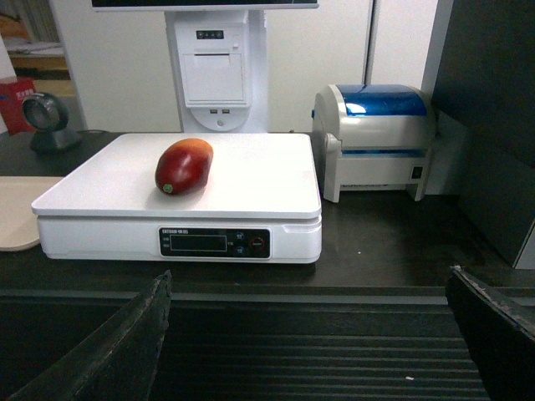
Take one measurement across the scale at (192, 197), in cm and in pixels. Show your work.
True size ≈ 35.1 cm
Edges: (41, 196), (319, 198)
Size in the image = √((319 − 41)² + (198 − 196)²) = 278 px
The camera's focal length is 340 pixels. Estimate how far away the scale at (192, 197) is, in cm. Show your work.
Depth = focal length × true size ÷ size in the image = 340 × 35.1 ÷ 278 = 42.9 cm
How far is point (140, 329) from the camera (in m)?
0.083
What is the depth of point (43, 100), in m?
0.762
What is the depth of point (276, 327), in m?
0.441
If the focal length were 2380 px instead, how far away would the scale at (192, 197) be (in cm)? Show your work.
Depth = focal length × true size ÷ size in the image = 2380 × 35.1 ÷ 278 = 300.5 cm
